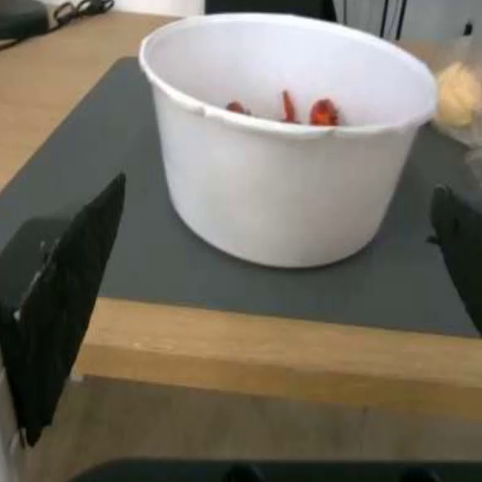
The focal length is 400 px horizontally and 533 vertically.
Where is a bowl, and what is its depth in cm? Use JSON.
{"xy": [277, 192], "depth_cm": 24.2}
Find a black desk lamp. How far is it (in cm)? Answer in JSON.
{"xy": [6, 16], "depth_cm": 62.1}
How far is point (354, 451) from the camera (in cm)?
111.0
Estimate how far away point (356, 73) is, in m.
0.380
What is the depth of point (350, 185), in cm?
24.6
